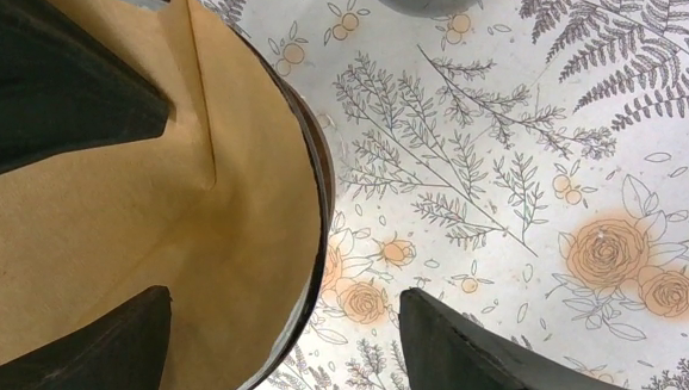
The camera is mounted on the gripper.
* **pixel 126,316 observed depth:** 11cm
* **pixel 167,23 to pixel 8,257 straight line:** 8cm
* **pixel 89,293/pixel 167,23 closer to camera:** Pixel 167,23
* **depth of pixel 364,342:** 33cm
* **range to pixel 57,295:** 14cm
